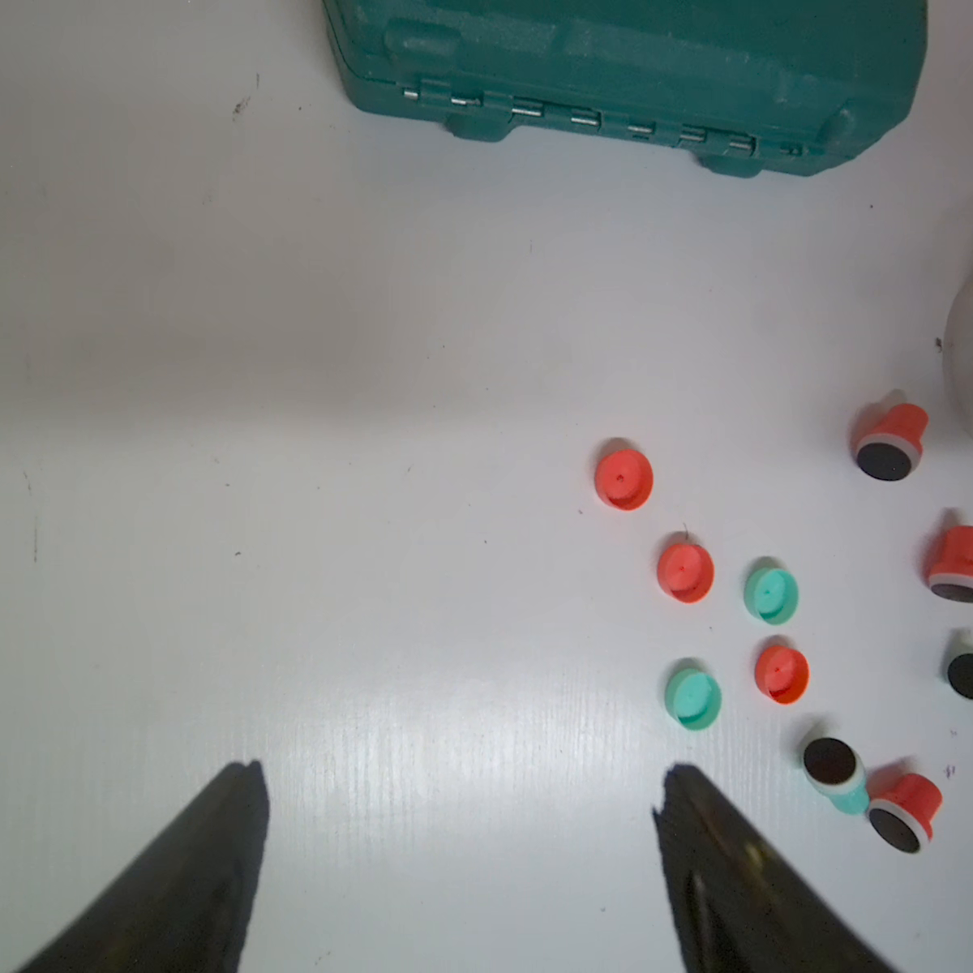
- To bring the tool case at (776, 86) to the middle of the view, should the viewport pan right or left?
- Right.
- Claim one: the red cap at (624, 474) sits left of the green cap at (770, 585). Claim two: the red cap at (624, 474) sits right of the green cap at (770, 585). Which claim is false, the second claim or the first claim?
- The second claim.
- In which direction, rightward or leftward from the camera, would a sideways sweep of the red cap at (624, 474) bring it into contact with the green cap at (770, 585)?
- Rightward.
